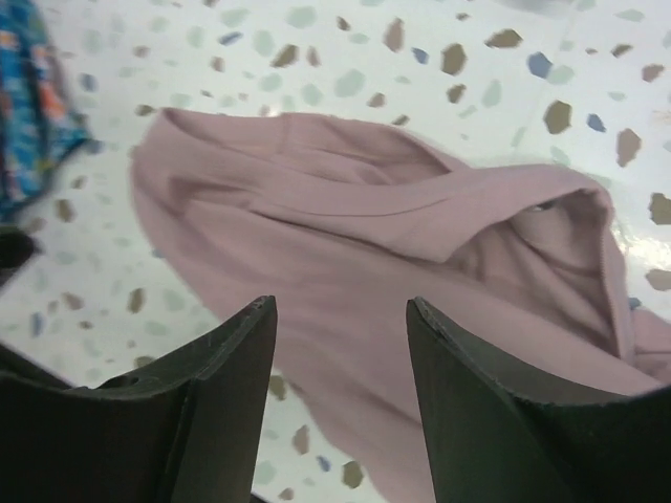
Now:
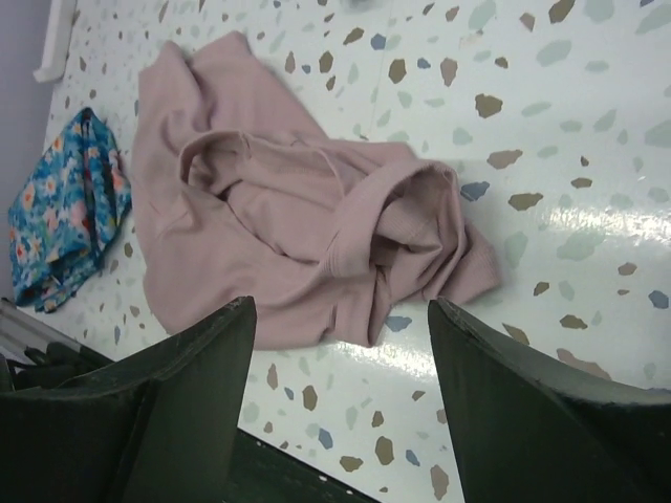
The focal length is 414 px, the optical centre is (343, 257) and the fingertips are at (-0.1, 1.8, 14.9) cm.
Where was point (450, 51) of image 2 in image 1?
[635, 122]
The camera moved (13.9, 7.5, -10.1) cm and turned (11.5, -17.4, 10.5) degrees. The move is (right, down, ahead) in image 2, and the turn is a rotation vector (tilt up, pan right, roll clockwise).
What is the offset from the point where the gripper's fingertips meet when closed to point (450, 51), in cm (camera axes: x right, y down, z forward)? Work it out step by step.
In image 1: (635, 122)
Lens distortion: small
Corrected for the turn = (635, 122) rotated by (-11.5, 17.4, -10.5) degrees = (816, 107)
Parallax in x = 816 - 450 = 366 px
Pixels from centre = 816 - 343 = 473 px
Depth = (focal length * move right - pixels from centre * move ahead) / parallax = (414 * 13.9 - 473 * (-10.1)) / 366 = (5754.6 - (-4777.3)) / 366 = 10531.9 / 366 = 28.8 cm
Right of the camera: about 7.5 cm
Down from the camera: about -14.6 cm
From the fingertips = (right, down, depth) - fingertips = (7.5, -14.6, 28.8) - (-0.1, 1.8, 14.9) = (7.6, -16.4, 13.9) cm
Would the fingertips close on that exact spot? no
